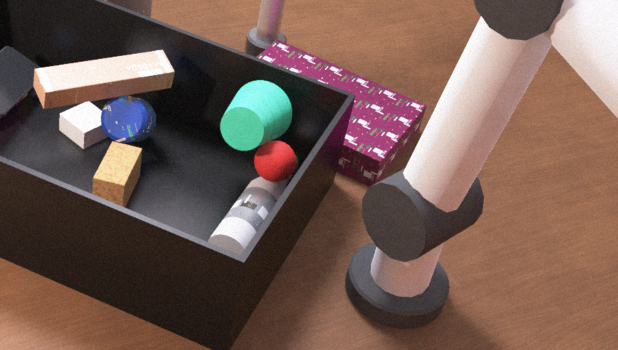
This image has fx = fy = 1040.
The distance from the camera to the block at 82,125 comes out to 1.57 metres.
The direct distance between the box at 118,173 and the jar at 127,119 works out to 0.09 metres.
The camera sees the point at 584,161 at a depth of 1.79 metres.
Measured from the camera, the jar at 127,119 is 1.52 metres away.
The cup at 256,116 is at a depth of 1.44 metres.
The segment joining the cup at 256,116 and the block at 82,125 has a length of 0.30 metres.
